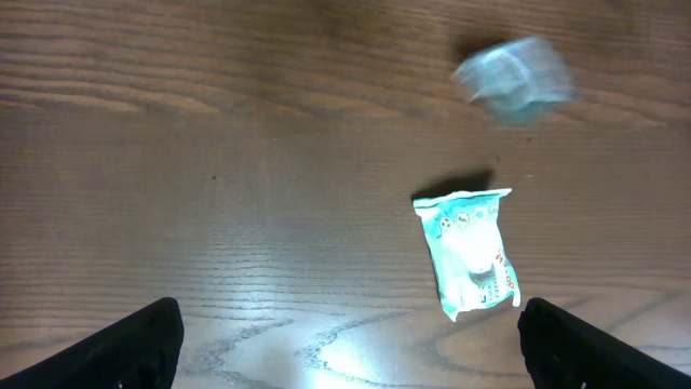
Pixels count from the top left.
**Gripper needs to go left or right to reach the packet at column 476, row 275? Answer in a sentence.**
In the photo, the packet at column 476, row 275 is found to the right of the gripper.

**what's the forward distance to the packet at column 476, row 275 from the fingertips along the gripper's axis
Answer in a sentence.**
The approach depth from the fingertips to the packet at column 476, row 275 is about 0.184 metres.

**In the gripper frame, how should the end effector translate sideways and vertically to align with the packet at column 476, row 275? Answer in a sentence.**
In the end effector's frame, pointing the fingers straight at the packet at column 476, row 275 calls for a shift of 0.118 metres to the right and 0.134 metres down.

